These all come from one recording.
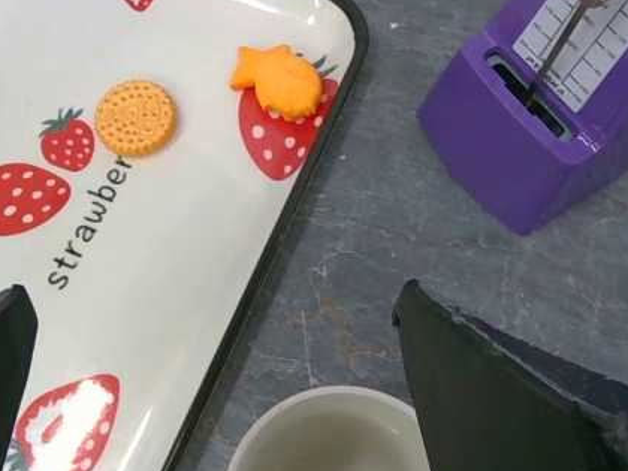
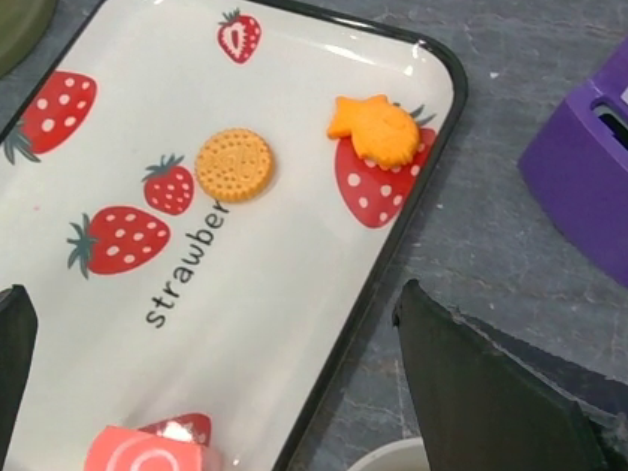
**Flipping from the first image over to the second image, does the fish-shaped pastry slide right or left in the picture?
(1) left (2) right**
2

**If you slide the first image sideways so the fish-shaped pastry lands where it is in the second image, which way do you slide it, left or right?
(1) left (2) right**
2

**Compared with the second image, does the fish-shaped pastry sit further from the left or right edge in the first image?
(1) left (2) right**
2

